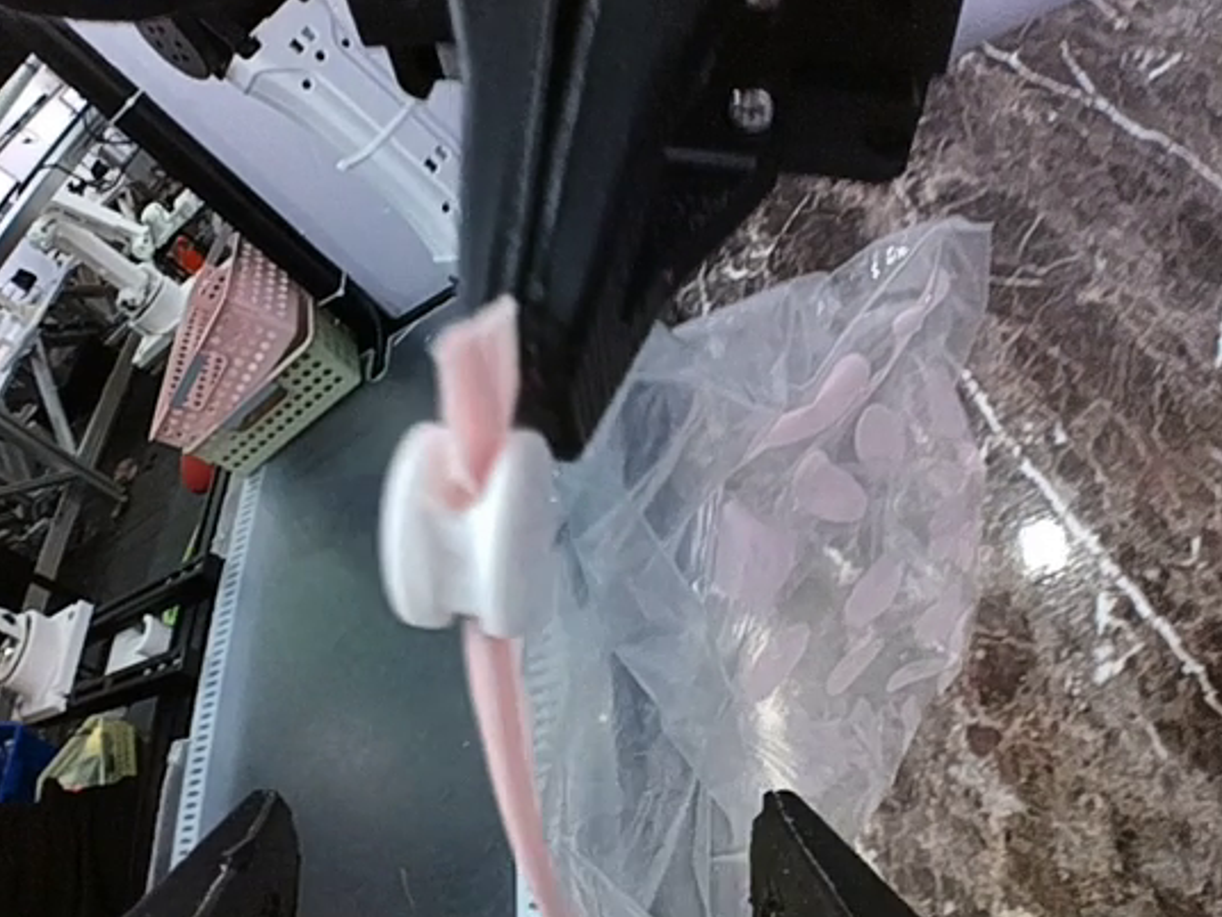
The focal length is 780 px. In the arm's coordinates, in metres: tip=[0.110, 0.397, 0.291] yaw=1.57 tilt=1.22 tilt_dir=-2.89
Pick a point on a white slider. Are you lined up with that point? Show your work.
White slider: pixel (479, 562)
Going straight down, the gripper lands at: (906, 899)
Error right in the image ≈ 0.025 m (measured in the arm's xy plane; from this camera angle, the point appears left of the landing spot)
Error up in the image ≈ 0.013 m
Image right, in the arm's axes = (cos(yaw), sin(yaw)) = (cos(1.57), sin(1.57)) = (0.001, 1.000)
Image up, in the arm's axes = (-sin(yaw), cos(yaw)) = (-1.000, 0.001)
Move = error right × image right + error up × image up = 0.025 × (0.001, 1.000) + 0.013 × (-1.000, 0.001) = (-0.013, 0.025) m
Target = tip + move = (0.110, 0.397) + (-0.013, 0.025) = (0.097, 0.422) m
Length of the move = √((-0.013)² + 0.025²) = 0.028 m
Lined up (within 0.02 m)? 0.028 ≥ 0.02, so no
